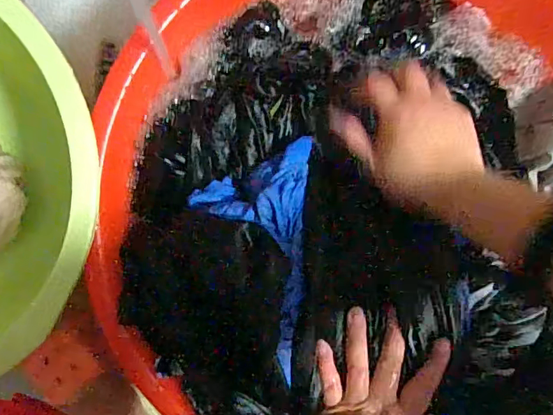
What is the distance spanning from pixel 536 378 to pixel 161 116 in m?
0.415

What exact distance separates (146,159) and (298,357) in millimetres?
224

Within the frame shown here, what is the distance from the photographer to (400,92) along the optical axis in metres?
0.418

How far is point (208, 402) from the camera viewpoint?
1.282 ft

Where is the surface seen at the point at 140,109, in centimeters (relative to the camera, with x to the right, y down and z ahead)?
(-12.6, -8.9, 43.4)

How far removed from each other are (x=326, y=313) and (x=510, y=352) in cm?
17.2

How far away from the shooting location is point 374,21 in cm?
47.3

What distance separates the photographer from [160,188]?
43.0cm

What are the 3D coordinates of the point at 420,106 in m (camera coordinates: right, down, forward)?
(0.118, -0.082, 0.415)

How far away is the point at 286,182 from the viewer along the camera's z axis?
1.337ft

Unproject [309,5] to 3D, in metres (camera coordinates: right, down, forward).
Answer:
(0.028, -0.185, 0.461)

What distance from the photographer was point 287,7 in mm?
458

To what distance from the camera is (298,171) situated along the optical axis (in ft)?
1.362

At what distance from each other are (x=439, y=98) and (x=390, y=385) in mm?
248

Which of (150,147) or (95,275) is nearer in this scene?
(95,275)

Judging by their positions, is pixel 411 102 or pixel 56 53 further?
pixel 411 102

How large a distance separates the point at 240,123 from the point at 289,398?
243 mm

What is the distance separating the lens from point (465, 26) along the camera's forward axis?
1.592 ft

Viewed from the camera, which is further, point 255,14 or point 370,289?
point 255,14

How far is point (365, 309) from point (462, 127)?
0.565ft

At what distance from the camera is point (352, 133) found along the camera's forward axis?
0.416 m
